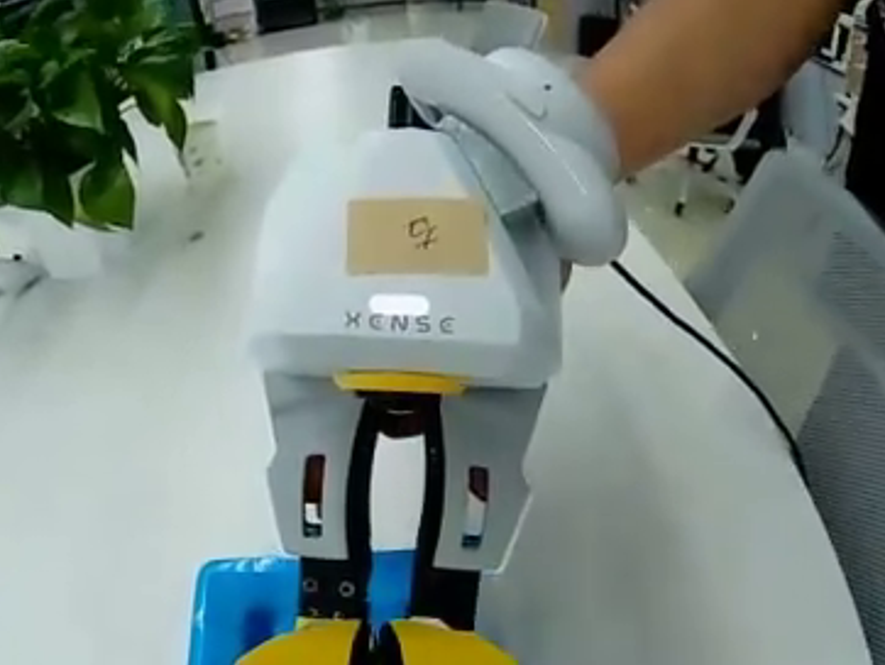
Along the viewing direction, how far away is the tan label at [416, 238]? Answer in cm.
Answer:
The camera is separated from the tan label at [416, 238] by 9.1cm.
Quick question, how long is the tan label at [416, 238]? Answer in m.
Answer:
The maximum extent of the tan label at [416, 238] is roughly 0.025m.
